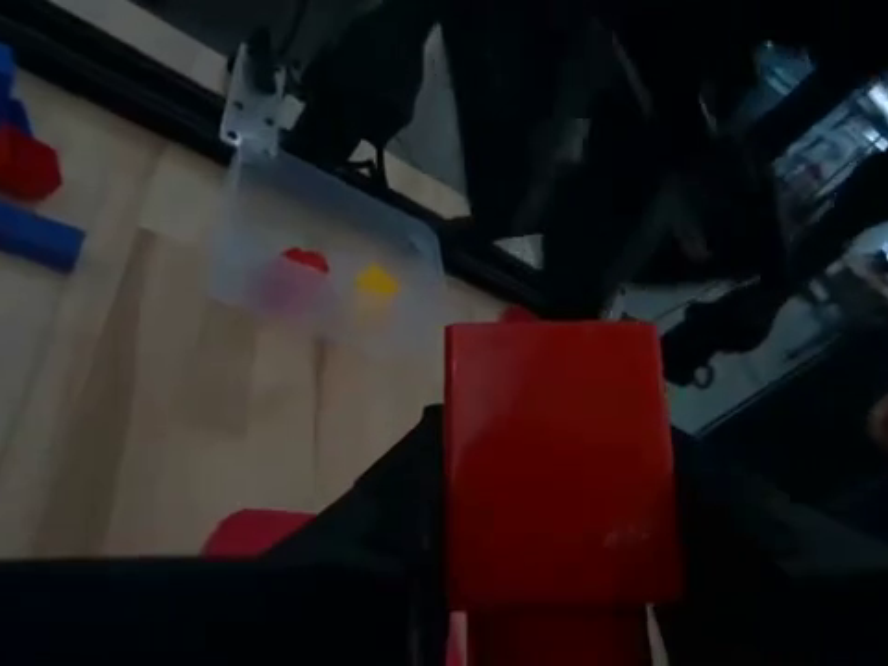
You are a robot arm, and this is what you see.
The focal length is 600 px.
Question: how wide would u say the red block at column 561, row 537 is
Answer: About 3.1cm.

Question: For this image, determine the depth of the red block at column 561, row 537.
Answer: About 8.0cm.

